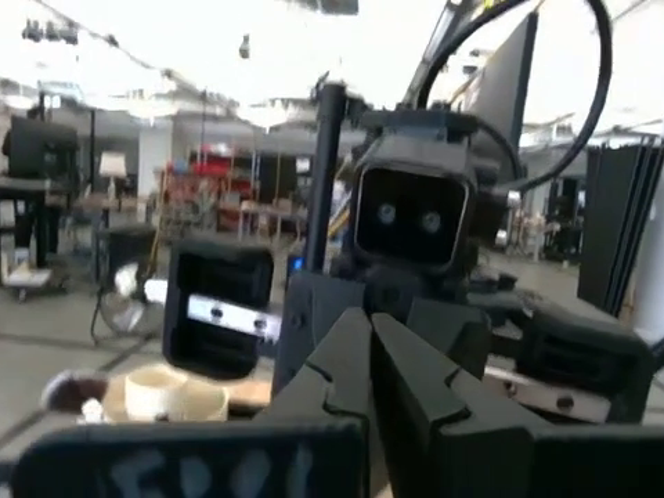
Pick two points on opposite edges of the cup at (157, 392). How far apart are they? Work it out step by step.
Real size ≈ 6.1 cm
Edge pixels: (125, 392), (186, 392)
Apparent size = 186 - 125 = 61 px
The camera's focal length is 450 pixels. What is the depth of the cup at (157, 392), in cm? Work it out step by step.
Depth = focal length * real size / apparent size = 450 * 6.1 / 61 = 45.0 cm
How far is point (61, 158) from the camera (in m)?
3.590
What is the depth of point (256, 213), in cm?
509.2
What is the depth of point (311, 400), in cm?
6.4
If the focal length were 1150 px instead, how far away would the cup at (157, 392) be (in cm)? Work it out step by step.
Depth = focal length * real size / apparent size = 1150 * 6.1 / 61 = 115.0 cm
